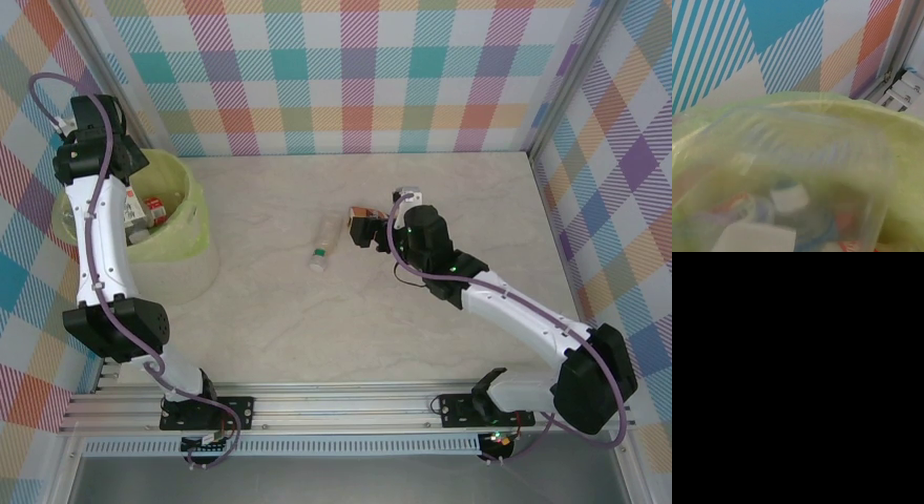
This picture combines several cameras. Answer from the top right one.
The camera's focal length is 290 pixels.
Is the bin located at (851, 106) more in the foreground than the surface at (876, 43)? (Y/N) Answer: Y
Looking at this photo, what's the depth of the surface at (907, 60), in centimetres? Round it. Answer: 55 centimetres
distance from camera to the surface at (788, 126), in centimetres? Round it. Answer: 18 centimetres
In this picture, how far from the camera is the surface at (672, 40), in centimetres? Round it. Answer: 18 centimetres
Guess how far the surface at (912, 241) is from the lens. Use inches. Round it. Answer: 10 inches
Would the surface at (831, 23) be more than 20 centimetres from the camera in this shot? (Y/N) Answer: Y
